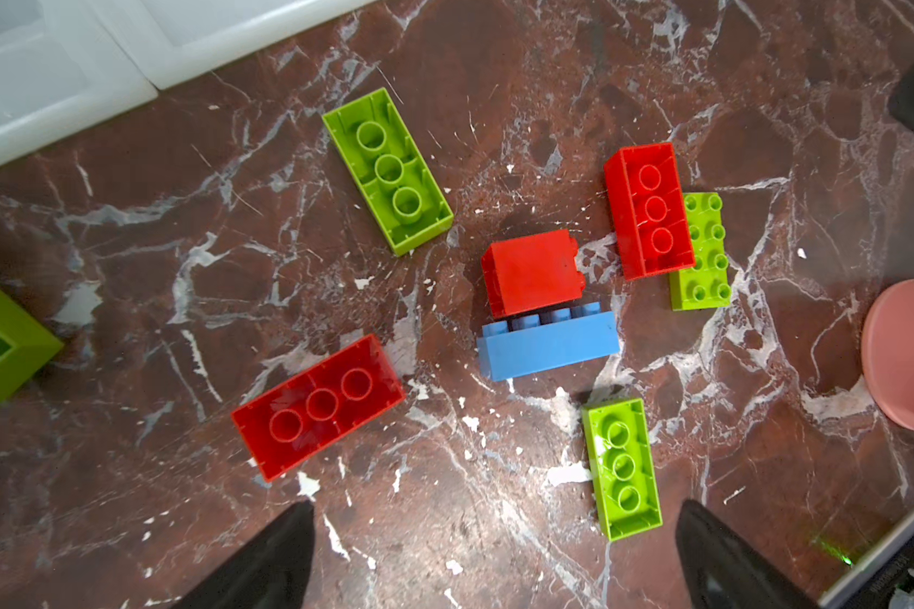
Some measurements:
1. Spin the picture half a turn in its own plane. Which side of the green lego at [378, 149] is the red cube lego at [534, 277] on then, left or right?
left
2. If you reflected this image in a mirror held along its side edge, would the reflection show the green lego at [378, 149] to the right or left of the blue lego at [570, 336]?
right
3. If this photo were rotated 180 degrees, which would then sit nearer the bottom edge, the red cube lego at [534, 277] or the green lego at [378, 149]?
the green lego
